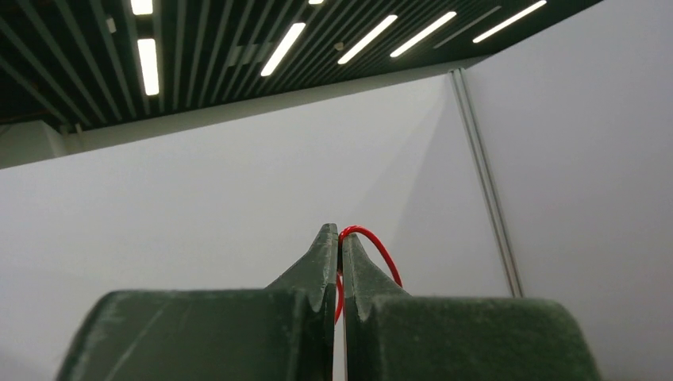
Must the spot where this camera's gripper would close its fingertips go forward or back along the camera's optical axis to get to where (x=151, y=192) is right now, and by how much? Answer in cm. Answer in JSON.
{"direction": "forward", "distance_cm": 45.6}

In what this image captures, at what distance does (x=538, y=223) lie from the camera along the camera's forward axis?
0.89 metres

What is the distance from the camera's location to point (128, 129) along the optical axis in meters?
3.88

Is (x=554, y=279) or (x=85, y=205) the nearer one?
(x=85, y=205)

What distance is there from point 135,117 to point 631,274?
426.1 centimetres

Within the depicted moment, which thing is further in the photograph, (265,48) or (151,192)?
(265,48)

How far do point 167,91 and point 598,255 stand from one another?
12.246 ft

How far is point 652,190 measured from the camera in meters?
0.67

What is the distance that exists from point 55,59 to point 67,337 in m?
2.63

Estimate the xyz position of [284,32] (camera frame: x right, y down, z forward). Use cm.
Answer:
(-52.7, -146.7, 309.2)

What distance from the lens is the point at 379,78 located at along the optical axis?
4.96m

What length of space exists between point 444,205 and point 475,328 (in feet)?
3.00

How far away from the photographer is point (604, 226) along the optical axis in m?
0.76

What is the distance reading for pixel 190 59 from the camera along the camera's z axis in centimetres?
298.6

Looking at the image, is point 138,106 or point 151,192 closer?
point 151,192

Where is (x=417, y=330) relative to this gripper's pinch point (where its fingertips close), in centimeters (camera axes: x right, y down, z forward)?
(0.8, -0.5, -11.7)

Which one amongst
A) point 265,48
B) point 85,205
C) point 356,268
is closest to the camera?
point 356,268

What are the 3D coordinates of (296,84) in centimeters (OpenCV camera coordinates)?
(-59.4, -140.7, 440.3)

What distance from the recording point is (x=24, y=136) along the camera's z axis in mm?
3057

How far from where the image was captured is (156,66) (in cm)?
286.4

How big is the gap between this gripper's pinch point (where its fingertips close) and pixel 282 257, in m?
0.58

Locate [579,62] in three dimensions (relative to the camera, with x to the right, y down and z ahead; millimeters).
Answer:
(499, -277, 713)

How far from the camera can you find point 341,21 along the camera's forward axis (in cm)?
321.9

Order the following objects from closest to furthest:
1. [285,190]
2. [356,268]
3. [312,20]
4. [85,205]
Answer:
[356,268], [85,205], [285,190], [312,20]

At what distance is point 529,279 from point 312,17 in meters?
2.82

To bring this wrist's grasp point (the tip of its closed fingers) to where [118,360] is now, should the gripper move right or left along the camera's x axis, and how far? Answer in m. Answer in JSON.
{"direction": "left", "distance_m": 0.019}

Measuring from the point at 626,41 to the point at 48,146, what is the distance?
4.12 meters
